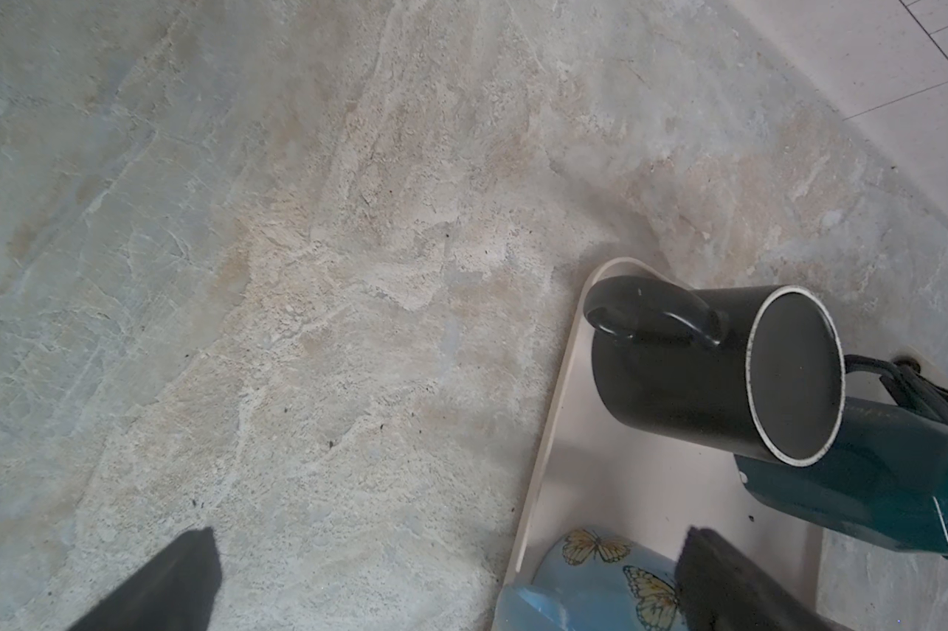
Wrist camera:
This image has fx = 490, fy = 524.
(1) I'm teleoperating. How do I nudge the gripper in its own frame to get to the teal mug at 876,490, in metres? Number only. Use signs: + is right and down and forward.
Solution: 0.247, 0.143, 0.135
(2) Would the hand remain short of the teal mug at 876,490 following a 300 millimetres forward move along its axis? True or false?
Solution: false
